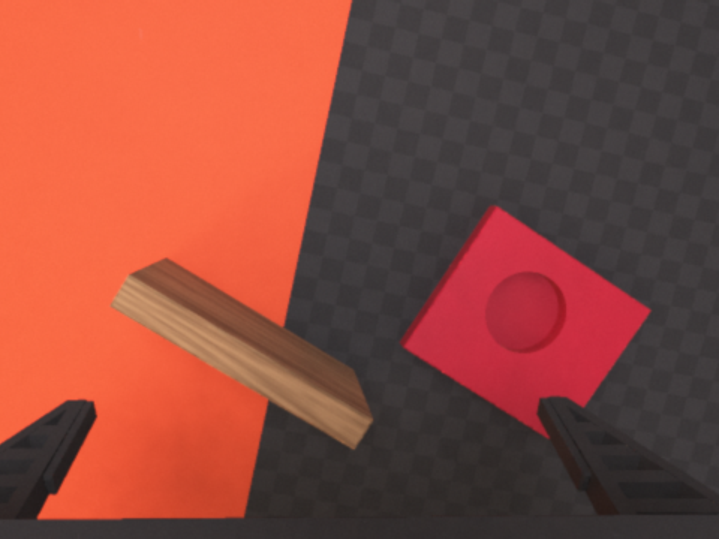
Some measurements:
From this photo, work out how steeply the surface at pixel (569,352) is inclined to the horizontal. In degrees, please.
0 degrees

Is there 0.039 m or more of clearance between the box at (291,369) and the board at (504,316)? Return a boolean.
false

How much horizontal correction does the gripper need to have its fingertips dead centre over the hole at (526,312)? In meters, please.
0.083 m

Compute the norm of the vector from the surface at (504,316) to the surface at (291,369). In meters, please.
0.096 m

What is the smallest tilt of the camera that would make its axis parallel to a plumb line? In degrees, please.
10 degrees

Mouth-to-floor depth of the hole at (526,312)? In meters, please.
0.007 m

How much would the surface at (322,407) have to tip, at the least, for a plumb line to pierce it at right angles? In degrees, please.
0 degrees

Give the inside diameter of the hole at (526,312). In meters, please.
0.031 m

